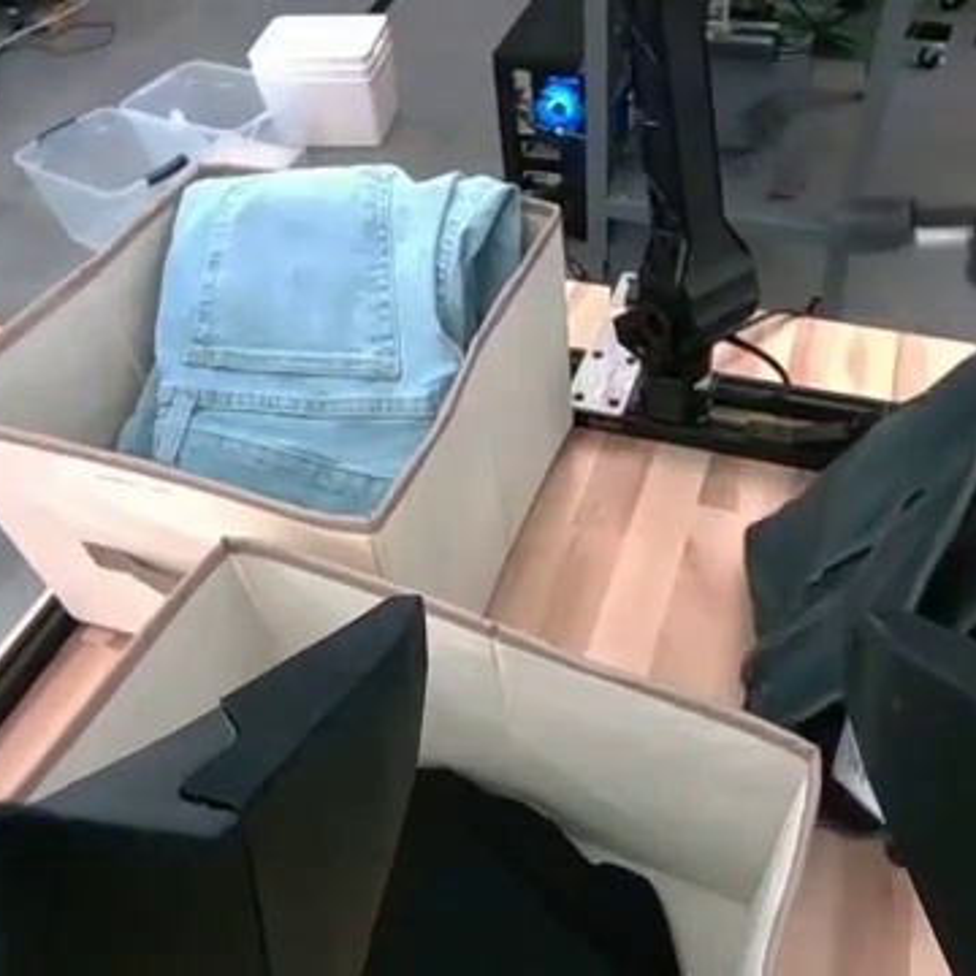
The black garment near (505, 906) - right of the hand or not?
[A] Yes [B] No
[B]
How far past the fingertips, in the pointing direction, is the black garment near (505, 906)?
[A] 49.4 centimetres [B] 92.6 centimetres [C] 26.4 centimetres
[C]
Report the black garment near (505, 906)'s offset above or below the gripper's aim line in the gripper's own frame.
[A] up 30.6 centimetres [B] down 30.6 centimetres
[B]
